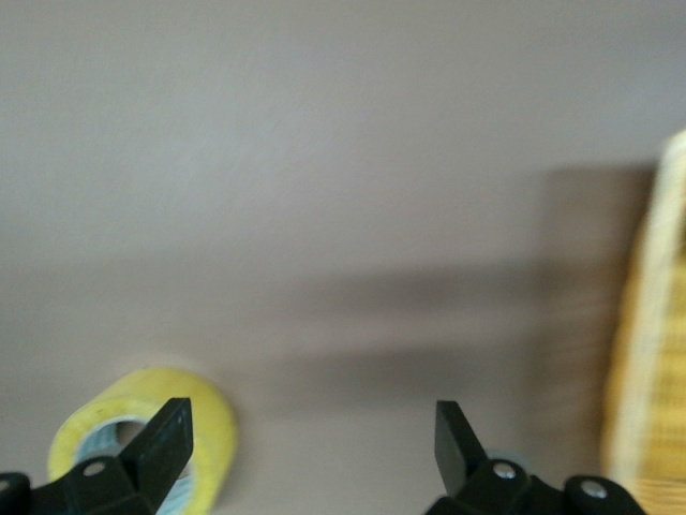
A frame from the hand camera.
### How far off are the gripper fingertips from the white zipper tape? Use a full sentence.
I can't see the white zipper tape here.

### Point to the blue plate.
I can't spot any blue plate.

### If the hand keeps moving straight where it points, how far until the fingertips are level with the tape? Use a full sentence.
The tape lies ahead of the gripper tips, along the gripper axis, by 106 mm.

